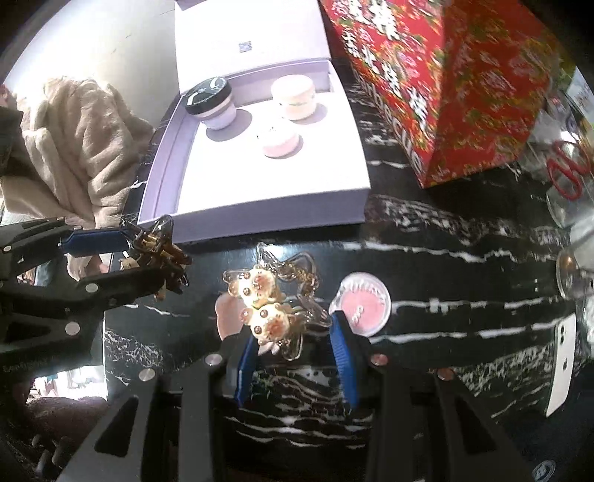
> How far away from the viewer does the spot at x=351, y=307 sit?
7.4 inches
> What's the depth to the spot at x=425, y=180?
7.8 inches
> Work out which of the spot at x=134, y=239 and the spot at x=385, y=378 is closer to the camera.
the spot at x=385, y=378
